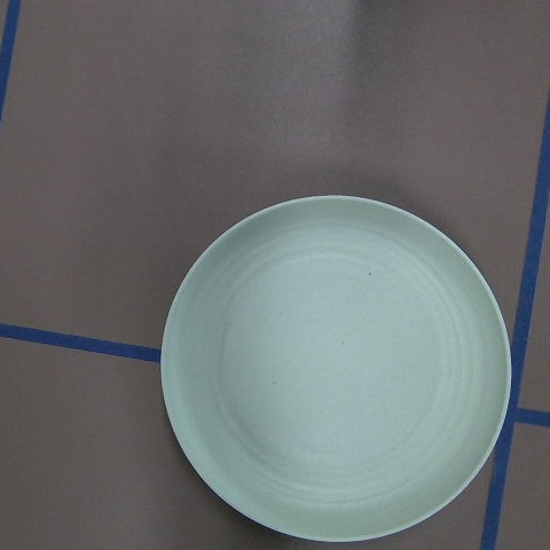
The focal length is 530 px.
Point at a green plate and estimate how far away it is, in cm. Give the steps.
Location: (335, 354)
Edge pixels: (162, 368), (509, 368)
Size in pixels = 509 - 162 = 347 px
True size ≈ 23.3 cm
Distance from the camera = focal length · true size / size in pixels = 530 · 23.3 / 347 = 35.6 cm
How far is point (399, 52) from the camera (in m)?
0.38
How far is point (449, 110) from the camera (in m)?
0.38
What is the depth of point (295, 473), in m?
0.37
